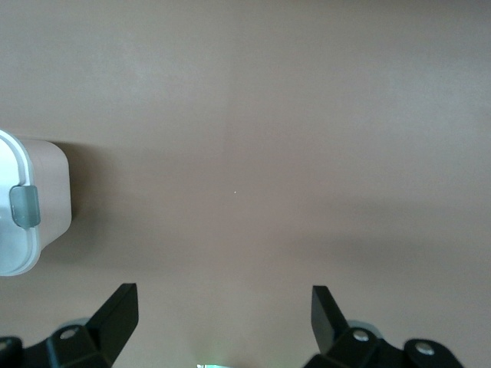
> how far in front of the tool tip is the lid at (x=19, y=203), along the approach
The lid at (x=19, y=203) lies ahead of the gripper tips, along the gripper axis, by 10.6 in.
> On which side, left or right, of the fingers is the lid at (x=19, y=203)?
To bring the tool in line with the lid at (x=19, y=203), nudge it left.
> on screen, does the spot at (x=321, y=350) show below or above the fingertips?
In the 2D image, the spot at (x=321, y=350) is below the fingertips.
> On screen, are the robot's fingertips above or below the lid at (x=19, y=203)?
In the photo, the robot's fingertips are below the lid at (x=19, y=203).
